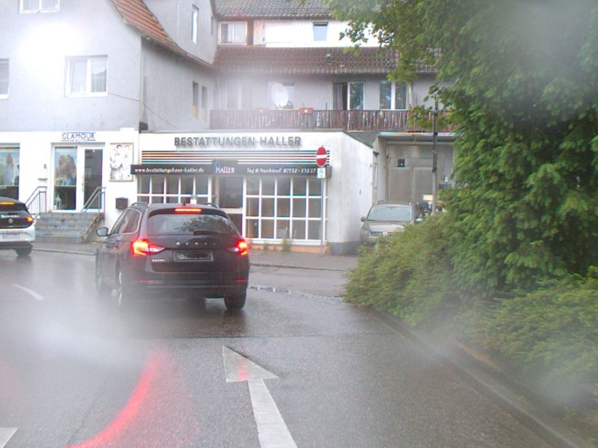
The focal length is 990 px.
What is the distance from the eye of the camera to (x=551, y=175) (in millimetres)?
8155

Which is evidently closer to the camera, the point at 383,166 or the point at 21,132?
the point at 21,132

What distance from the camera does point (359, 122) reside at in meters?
41.3

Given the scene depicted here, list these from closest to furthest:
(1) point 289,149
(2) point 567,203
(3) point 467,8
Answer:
(2) point 567,203 < (3) point 467,8 < (1) point 289,149

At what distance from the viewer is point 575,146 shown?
28.0ft

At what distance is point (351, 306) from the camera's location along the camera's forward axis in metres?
14.5

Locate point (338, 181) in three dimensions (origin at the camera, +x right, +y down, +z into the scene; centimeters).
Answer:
(126, -132, 3193)

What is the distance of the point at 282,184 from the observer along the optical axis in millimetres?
37347

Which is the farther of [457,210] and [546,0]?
[457,210]

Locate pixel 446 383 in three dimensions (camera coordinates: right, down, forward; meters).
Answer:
(1.23, 1.28, 8.44)

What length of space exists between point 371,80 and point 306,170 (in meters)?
12.2

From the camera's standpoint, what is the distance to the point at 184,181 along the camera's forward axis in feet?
111

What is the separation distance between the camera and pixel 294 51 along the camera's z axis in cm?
4308

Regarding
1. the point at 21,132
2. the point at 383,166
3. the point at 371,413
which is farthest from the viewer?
the point at 383,166

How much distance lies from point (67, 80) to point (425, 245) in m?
25.2

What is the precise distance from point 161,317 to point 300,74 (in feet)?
100

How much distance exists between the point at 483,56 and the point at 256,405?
3.39 metres

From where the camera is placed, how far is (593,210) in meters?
8.35

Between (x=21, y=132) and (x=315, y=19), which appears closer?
(x=21, y=132)

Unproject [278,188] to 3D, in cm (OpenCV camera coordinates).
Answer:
(-79, -128, 3742)

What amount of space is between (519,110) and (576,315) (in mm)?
2071

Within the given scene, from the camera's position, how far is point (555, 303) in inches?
306

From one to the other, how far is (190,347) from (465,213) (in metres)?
3.14
